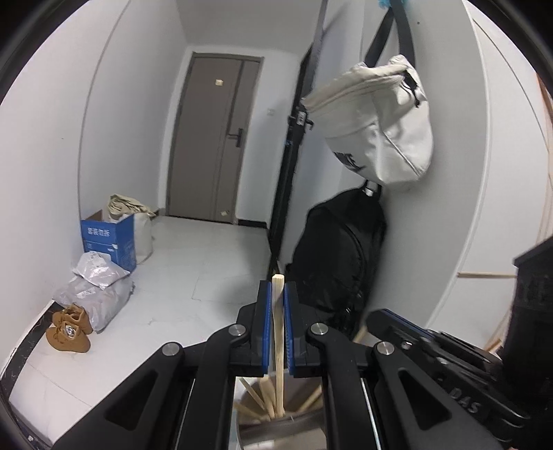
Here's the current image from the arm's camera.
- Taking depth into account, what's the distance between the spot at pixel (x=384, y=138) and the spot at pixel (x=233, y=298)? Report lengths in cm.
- 110.8cm
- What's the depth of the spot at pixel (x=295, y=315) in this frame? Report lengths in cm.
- 8.6cm
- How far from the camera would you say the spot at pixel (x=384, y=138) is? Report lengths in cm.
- 28.7cm
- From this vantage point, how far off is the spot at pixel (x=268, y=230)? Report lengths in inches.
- 92.4in
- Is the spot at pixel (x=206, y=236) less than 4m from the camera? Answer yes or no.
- Yes
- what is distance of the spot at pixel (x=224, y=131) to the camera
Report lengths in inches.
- 81.1in
